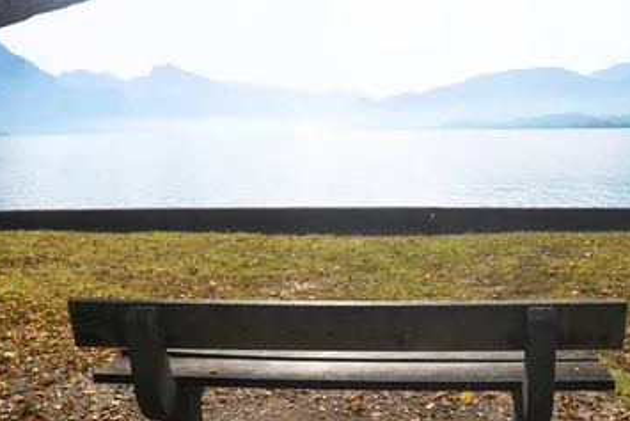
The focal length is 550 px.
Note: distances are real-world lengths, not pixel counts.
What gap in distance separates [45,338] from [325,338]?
452 cm

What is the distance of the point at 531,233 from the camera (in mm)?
11716

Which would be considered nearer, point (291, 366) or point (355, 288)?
point (291, 366)

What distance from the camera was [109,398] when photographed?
5072 mm

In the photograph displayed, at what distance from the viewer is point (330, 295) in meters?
8.01

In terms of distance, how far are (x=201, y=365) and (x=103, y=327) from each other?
609 mm

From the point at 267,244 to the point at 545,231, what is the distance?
6254 millimetres

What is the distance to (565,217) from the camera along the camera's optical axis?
12.6m

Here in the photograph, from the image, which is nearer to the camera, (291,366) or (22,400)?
(291,366)

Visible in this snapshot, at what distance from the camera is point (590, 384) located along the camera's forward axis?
298 cm

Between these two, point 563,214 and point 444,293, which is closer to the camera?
point 444,293

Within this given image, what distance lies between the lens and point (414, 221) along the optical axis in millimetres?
13585

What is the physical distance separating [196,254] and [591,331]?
905 centimetres

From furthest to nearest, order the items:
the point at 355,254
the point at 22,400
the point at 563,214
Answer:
the point at 563,214, the point at 355,254, the point at 22,400

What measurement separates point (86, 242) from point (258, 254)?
14.0 feet

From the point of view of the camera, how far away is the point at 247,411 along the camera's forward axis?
4761 mm

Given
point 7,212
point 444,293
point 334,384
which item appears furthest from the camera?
point 7,212

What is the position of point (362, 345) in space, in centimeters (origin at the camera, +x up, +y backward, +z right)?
(-70, -292, 26)

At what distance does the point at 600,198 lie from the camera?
142ft

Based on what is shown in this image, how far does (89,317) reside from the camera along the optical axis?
10.9 ft

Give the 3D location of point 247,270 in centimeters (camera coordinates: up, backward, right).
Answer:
(-100, -966, -108)

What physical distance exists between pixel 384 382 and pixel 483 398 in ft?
6.13

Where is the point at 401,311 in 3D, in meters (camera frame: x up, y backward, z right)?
(-0.52, -2.85, 0.46)
